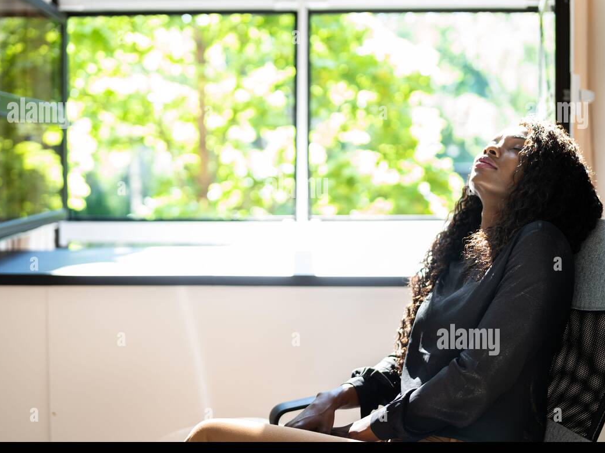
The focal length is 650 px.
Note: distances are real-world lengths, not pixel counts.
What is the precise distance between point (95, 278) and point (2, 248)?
80cm

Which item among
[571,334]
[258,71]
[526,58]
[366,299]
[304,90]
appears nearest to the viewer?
[571,334]

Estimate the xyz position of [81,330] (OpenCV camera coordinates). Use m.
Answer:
(-0.75, 0.36, 2.23)

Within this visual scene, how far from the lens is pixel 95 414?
2.26 m

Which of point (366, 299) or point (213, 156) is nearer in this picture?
point (366, 299)

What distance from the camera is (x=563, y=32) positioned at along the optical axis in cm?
234

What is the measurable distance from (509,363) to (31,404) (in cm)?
168

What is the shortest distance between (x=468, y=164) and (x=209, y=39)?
6.47 ft

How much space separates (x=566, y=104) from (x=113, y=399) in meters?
1.94

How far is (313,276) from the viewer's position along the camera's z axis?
85.9 inches

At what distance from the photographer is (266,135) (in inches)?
182

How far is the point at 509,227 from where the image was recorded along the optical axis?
144 cm

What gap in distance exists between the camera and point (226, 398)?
7.29 feet

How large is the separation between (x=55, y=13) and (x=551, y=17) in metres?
2.05

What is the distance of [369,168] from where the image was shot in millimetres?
4764

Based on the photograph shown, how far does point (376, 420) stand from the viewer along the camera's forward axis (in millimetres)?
1419

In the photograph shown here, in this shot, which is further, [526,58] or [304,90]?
[526,58]

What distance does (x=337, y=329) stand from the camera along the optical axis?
2206mm

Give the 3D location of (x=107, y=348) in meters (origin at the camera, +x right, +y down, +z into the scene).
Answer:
(-0.66, 0.41, 2.23)

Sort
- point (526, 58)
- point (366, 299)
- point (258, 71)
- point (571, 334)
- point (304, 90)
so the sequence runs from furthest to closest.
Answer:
point (258, 71) > point (526, 58) > point (304, 90) > point (366, 299) > point (571, 334)

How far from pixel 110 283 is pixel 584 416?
1498 mm

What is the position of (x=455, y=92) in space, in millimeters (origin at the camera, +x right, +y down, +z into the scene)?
(1011, -889, 4316)
